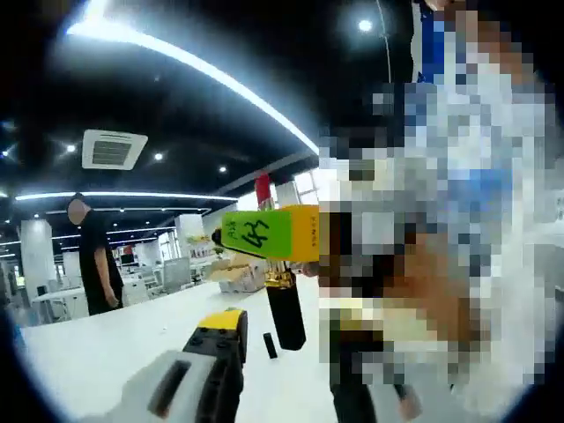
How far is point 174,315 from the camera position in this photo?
1.999 ft

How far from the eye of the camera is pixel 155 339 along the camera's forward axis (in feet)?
1.255

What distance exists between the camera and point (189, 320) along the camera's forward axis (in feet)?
1.829

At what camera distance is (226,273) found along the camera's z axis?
2.859 ft

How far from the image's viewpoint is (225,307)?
26.71 inches

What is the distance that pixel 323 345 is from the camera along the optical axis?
311mm

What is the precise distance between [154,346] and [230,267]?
66.1cm

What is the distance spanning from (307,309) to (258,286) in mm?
361

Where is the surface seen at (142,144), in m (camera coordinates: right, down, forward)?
(-1.920, -1.037, 1.759)

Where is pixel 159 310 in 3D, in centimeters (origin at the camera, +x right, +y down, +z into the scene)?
(-63.2, 44.0, 68.5)

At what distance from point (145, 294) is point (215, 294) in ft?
8.695

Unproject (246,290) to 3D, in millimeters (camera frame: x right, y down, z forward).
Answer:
(-196, 334, 852)

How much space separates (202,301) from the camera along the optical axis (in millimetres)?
792

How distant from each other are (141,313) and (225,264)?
1.877 feet

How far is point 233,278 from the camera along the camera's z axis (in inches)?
30.95

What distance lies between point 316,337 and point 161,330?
530mm

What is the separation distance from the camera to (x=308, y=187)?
507.2 cm
